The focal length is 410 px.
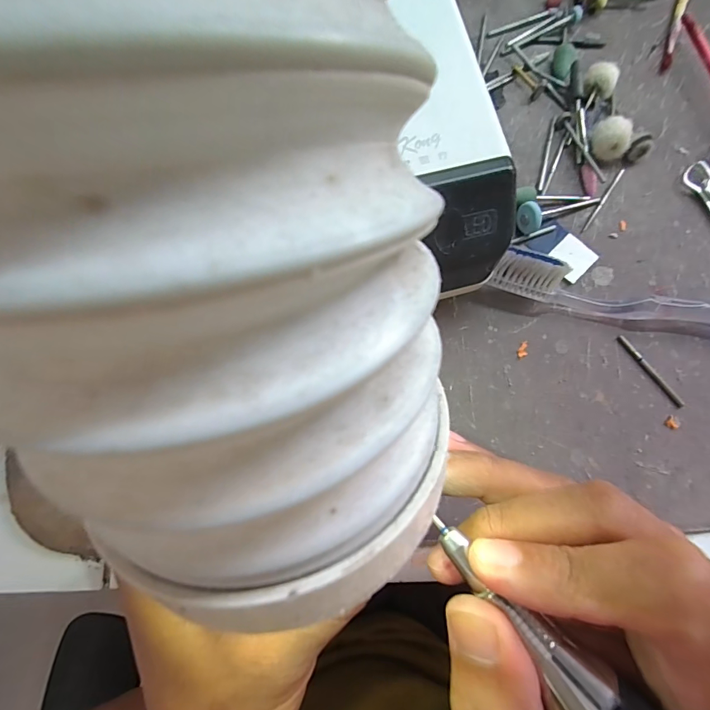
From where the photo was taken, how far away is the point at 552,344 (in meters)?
0.20

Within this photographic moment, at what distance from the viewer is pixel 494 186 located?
14.3cm

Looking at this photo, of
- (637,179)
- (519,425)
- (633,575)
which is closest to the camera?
(633,575)

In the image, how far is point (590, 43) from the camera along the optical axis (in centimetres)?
23.7

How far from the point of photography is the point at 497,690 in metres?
0.09

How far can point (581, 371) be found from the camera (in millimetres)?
195

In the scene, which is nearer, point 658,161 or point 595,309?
point 595,309

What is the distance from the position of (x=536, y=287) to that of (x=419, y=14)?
11.2cm

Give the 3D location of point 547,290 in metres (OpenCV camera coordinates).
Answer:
(0.089, -0.028, 0.190)

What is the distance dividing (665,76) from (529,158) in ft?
0.31

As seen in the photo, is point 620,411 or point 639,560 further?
point 620,411

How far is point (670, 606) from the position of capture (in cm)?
7.8

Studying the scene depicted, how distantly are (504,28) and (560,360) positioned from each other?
183 mm

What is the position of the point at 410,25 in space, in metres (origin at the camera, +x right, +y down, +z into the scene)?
(0.019, -0.108, 0.149)

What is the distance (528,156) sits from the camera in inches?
8.72

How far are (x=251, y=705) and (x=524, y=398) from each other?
0.517 feet

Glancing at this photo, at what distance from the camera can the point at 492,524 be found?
4.25 inches

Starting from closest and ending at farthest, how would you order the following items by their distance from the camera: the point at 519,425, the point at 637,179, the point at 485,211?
the point at 485,211 → the point at 519,425 → the point at 637,179

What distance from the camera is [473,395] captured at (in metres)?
0.19

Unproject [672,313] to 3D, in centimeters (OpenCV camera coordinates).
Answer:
(15.2, -1.9, 19.5)

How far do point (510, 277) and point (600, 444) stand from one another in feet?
0.29

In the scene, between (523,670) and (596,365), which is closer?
(523,670)

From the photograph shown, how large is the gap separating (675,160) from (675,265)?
59 mm
